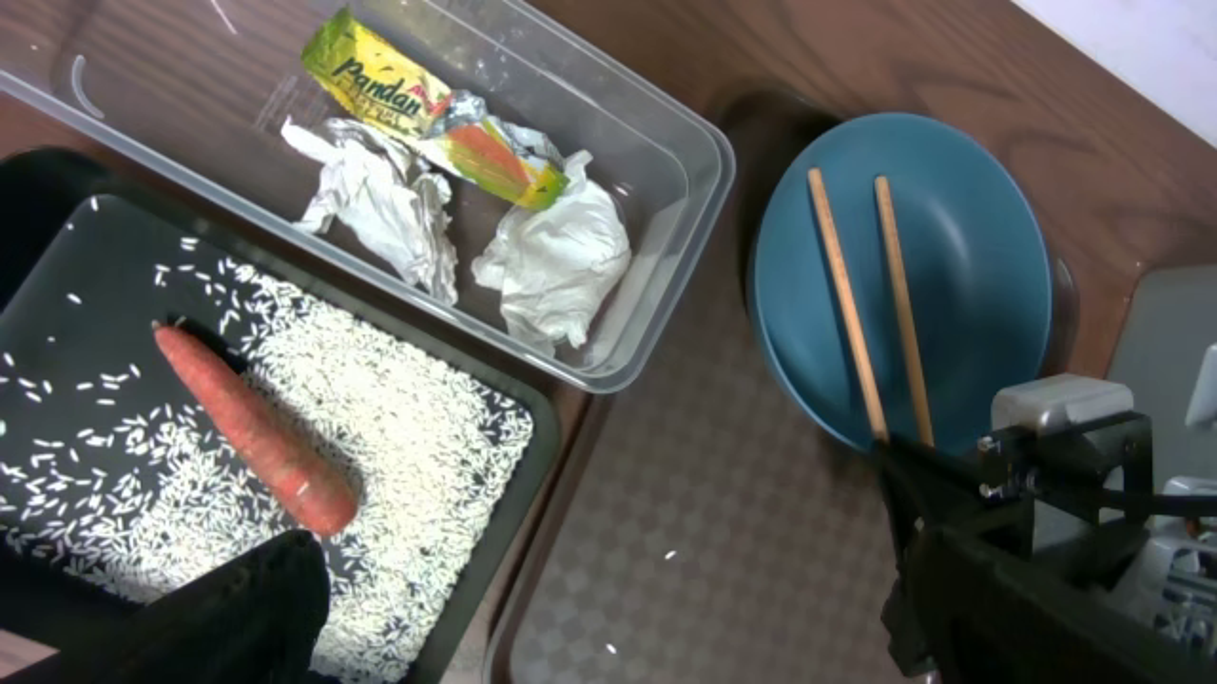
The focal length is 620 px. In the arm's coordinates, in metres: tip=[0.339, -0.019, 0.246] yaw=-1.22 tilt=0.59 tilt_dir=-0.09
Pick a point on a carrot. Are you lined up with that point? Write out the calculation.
Carrot: at (310, 487)
Spot straight below the gripper: (485, 434)
Offset right in the picture ≈ -0.084 m
Offset up in the picture ≈ -0.023 m
Picture right, in the arm's axes = (cos(yaw), sin(yaw)) = (cos(-1.22), sin(-1.22)) = (0.344, -0.939)
Picture up, in the arm's axes = (-sin(yaw), cos(yaw)) = (0.939, 0.344)
Move = offset right × picture right + offset up × picture up = -0.084 × (0.344, -0.939) + (-0.023) × (0.939, 0.344) = (-0.050, 0.071) m
New position = tip + move = (0.339, -0.019) + (-0.050, 0.071) = (0.289, 0.052) m
Distance to move = √((-0.050)² + 0.071²) = 0.087 m
Lined up (within 0.02 m)? 0.087 ≥ 0.02, so no
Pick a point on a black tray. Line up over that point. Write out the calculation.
Black tray: at (57, 608)
Spot straight below the gripper: (485, 434)
Offset right in the picture ≈ -0.189 m
Offset up in the picture ≈ -0.075 m
Picture right, in the arm's axes = (cos(yaw), sin(yaw)) = (cos(-1.22), sin(-1.22)) = (0.344, -0.939)
Picture up, in the arm's axes = (-sin(yaw), cos(yaw)) = (0.939, 0.344)
Move = offset right × picture right + offset up × picture up = -0.189 × (0.344, -0.939) + (-0.075) × (0.939, 0.344) = (-0.135, 0.152) m
New position = tip + move = (0.339, -0.019) + (-0.135, 0.152) = (0.204, 0.133) m
Distance to move = √((-0.135)² + 0.152²) = 0.203 m
Already lined up (within 0.02 m)? 0.203 ≥ 0.02, so no
